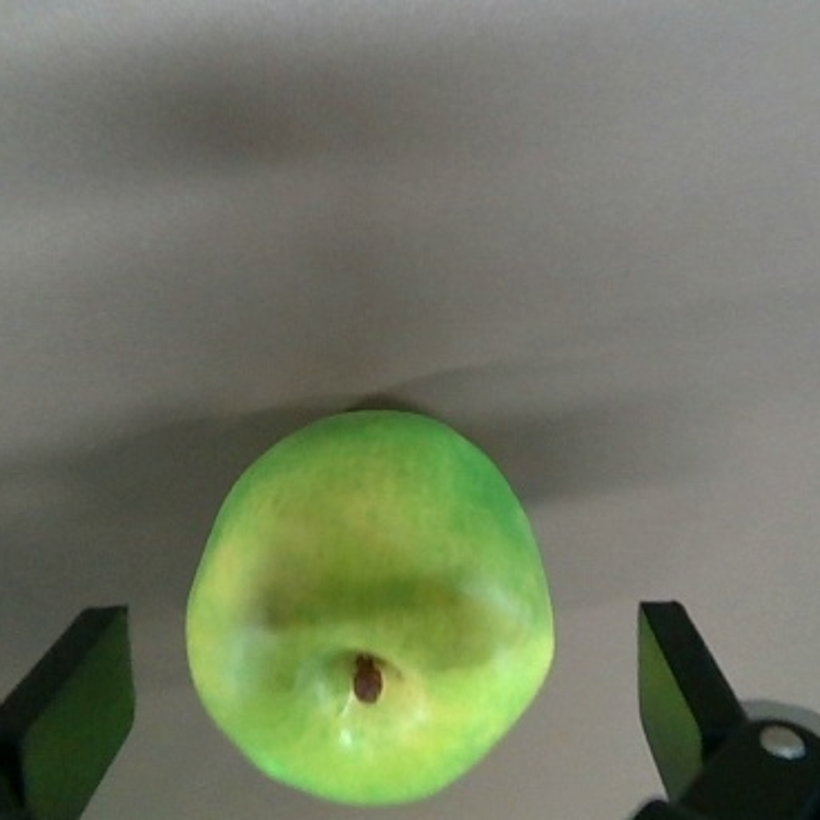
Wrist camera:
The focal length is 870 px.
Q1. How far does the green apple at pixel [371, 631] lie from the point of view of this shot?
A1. approx. 17.1 cm

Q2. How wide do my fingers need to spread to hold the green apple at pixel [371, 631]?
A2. approx. 7.9 cm

